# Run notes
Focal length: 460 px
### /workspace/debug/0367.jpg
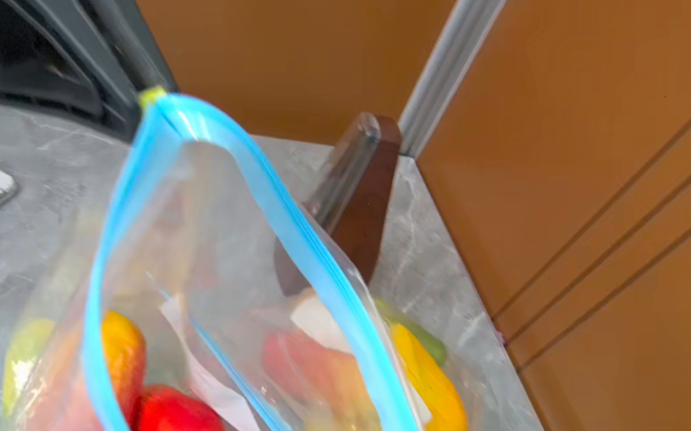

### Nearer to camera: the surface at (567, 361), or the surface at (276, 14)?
The surface at (567, 361).

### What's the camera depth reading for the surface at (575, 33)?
601 mm.

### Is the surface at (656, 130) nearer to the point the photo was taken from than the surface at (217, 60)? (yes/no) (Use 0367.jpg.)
Yes.

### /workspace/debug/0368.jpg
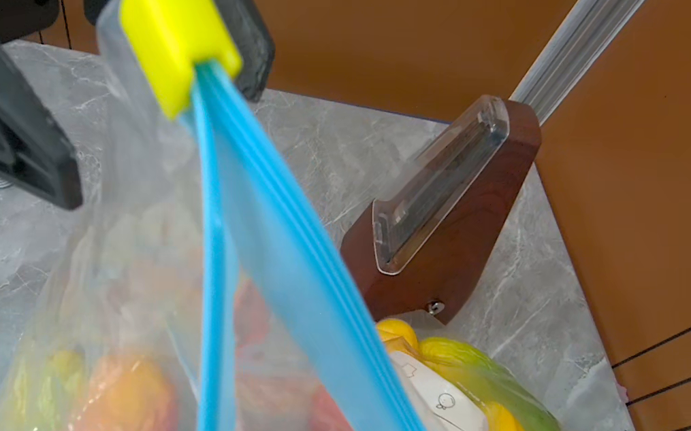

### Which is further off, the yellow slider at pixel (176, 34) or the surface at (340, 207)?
The surface at (340, 207).

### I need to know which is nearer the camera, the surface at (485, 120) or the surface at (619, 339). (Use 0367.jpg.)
The surface at (619, 339).

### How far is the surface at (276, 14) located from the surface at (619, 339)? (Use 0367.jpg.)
561 mm.

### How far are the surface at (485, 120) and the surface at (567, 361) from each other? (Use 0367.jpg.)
333 mm.

